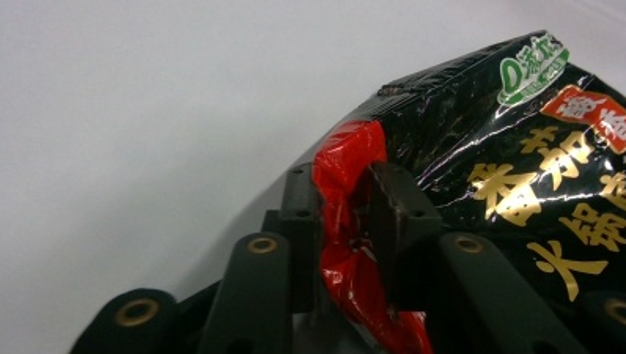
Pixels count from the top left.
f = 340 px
Q: In three-dimensional space, how far apart are the surface at (274, 65) and the surface at (96, 271)? Report lengths in cm. Leave out the unit.
A: 10.2
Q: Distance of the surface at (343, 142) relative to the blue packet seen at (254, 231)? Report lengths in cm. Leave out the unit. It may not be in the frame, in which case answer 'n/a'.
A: n/a
Q: Give a pixel on a food packet, and its distance along the optical axis in cm. It may not be in the frame, in which case answer 'n/a'.
A: (485, 150), 10.2 cm
Q: Work out how far the surface at (370, 312) is from the camera's viewpoint. Report lengths in cm. Leave out the unit.
A: 8.1
